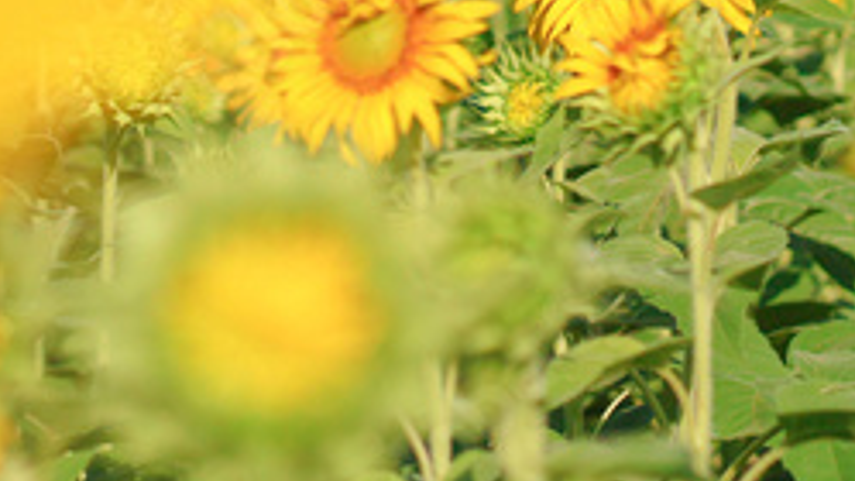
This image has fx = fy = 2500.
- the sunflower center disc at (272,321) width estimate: 5.8 cm
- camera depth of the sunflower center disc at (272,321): 75.1 cm
